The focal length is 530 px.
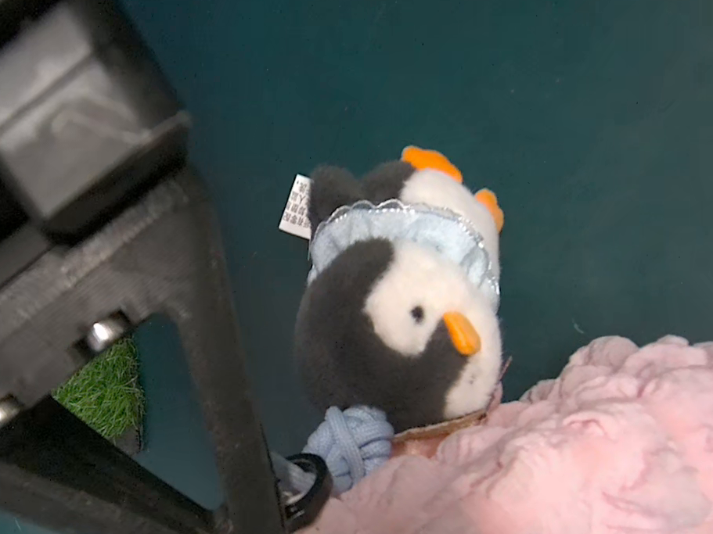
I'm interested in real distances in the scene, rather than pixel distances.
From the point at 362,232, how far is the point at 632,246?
118mm

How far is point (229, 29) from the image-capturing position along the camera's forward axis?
324 millimetres

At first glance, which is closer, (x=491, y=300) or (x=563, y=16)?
(x=491, y=300)

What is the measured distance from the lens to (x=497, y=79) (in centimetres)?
24.9

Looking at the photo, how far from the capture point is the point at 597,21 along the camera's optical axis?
23.4 centimetres

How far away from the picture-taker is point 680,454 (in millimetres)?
112

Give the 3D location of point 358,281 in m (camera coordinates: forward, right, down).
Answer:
(0.146, -0.001, 0.005)

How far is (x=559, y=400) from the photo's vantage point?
0.403 ft

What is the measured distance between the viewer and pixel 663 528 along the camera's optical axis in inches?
4.18

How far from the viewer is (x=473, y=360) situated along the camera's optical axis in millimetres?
140

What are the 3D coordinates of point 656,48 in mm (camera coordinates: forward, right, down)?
(225, 100, -67)

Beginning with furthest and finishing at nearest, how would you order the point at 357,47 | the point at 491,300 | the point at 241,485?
the point at 357,47
the point at 491,300
the point at 241,485

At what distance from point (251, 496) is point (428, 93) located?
0.211m

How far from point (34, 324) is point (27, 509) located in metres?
0.030

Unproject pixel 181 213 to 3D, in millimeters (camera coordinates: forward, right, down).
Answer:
(69, -23, -6)

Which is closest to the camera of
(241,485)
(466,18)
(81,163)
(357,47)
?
(81,163)

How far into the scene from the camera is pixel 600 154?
0.748 ft

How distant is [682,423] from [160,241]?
0.355 feet

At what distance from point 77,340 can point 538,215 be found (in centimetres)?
20.1

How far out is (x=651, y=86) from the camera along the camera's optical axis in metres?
0.224

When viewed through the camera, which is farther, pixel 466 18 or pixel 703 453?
pixel 466 18

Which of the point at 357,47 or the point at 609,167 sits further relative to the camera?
the point at 357,47

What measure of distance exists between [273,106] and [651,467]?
9.85 inches
